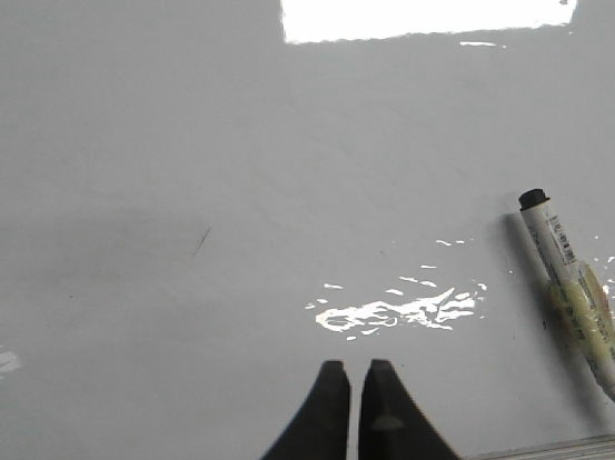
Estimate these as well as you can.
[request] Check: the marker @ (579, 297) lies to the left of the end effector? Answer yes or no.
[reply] No
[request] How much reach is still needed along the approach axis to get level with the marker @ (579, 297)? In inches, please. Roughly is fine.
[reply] 6 in
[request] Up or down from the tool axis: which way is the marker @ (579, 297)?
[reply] Down
